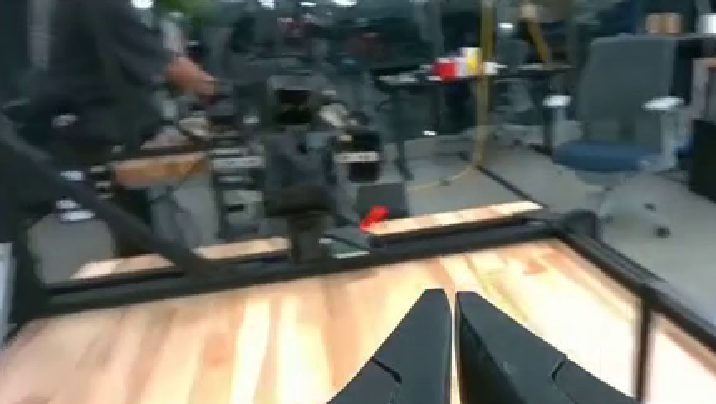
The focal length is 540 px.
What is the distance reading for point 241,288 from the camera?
74.7 cm

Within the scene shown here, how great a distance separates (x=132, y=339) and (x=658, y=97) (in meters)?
2.975

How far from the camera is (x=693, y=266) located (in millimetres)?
2425

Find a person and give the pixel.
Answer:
(117, 39)

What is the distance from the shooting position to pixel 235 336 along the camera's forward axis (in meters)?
0.624

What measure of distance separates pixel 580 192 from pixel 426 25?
203.1 cm

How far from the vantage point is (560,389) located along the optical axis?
0.207 ft

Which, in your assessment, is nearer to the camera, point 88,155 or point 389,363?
point 389,363

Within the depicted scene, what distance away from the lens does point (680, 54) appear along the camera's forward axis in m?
3.679

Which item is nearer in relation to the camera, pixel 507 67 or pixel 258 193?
pixel 258 193

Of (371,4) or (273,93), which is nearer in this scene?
(273,93)

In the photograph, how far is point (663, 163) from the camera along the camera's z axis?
2.795 m

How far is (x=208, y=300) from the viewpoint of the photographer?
2.377ft

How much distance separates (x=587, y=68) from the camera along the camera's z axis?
3.107 m

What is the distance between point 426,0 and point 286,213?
4.263m

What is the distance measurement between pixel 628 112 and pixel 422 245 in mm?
2641

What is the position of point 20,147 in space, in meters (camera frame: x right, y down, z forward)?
(-0.397, -0.064, 0.683)

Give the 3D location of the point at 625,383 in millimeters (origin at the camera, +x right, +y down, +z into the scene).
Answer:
(239, 162, 456)
